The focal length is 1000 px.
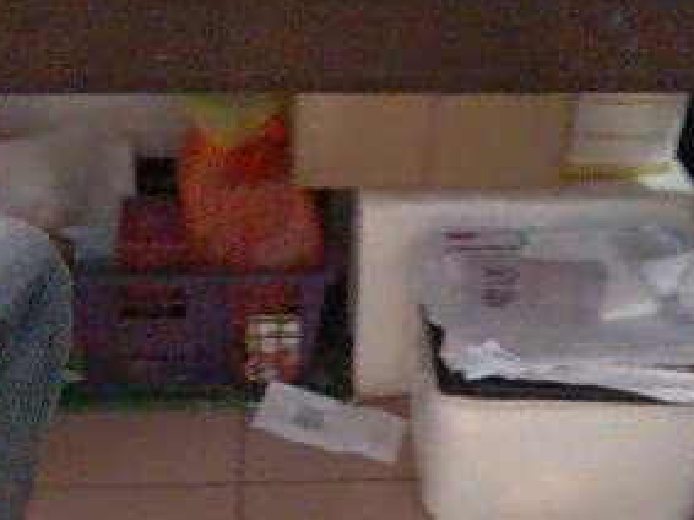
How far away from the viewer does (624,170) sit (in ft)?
3.615

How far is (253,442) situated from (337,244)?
244 mm

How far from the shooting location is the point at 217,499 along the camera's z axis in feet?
3.537

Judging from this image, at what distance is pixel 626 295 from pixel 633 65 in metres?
0.465

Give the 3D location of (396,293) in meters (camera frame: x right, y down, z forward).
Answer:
(0.055, 0.035, 1.109)

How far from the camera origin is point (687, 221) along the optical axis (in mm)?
1066

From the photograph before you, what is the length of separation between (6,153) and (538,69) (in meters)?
0.711

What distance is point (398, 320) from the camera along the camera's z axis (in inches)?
44.54

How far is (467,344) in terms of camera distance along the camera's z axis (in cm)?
91.1

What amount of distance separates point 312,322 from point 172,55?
66.6 cm

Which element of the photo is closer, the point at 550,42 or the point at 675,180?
the point at 550,42

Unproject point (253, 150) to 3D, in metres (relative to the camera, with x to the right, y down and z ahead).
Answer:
(-0.100, -0.119, 1.078)

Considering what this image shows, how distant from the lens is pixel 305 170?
1047mm

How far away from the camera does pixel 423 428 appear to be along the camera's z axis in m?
1.023

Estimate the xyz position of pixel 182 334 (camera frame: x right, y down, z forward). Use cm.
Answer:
(-18.6, 8.4, 114.4)

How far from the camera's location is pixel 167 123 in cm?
117.9

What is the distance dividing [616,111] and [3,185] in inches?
25.72

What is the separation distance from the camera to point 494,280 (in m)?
0.985

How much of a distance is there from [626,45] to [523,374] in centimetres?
43.5
